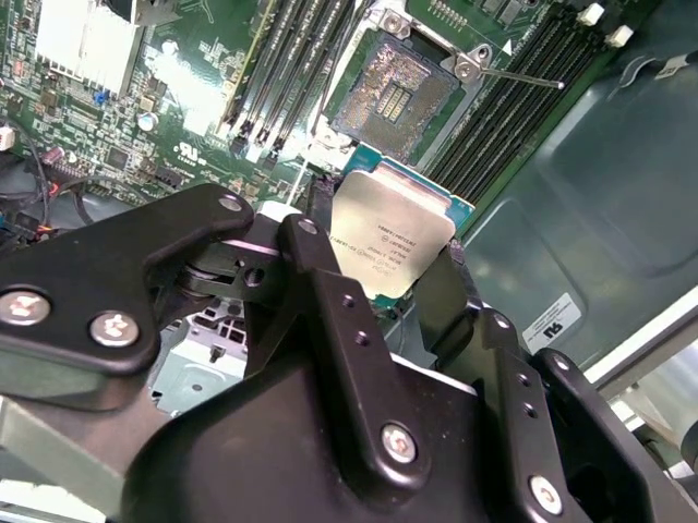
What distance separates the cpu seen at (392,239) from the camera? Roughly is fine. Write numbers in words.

Fifteen centimetres

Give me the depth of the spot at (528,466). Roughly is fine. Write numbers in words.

Seven centimetres

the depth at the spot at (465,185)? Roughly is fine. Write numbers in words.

Twenty-seven centimetres

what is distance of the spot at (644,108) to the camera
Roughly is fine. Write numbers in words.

Twenty centimetres

